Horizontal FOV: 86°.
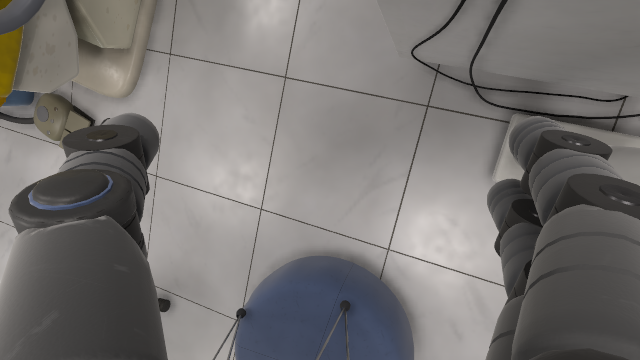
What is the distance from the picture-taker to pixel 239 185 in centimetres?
118.3

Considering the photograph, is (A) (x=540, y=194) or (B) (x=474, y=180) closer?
(A) (x=540, y=194)

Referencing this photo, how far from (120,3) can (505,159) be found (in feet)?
4.041

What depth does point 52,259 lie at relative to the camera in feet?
0.221

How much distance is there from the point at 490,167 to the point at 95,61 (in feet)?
4.512

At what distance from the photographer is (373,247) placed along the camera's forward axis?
3.512 feet

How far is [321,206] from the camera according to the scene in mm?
1103

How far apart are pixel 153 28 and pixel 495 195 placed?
1346 mm

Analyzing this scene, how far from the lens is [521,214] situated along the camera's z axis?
13.1 centimetres

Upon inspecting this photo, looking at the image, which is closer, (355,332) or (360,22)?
(355,332)

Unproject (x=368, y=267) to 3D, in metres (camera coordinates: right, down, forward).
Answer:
(0.154, 0.277, 1.085)

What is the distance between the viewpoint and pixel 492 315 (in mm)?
992

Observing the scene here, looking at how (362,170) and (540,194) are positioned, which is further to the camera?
(362,170)

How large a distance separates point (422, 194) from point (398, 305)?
33.7cm

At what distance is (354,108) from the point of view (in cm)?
102.7

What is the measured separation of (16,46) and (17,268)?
1109mm

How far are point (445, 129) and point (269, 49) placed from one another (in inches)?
23.27

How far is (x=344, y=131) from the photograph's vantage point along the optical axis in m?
1.046

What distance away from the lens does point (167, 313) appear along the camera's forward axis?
4.472 feet

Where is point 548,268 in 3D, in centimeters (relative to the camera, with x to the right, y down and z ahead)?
(4.4, 1.7, 6.6)

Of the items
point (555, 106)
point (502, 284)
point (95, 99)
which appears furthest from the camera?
point (95, 99)

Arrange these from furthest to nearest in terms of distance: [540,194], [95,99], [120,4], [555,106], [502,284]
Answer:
[95,99]
[120,4]
[502,284]
[555,106]
[540,194]

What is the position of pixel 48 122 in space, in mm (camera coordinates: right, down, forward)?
(-1065, -226, 1343)
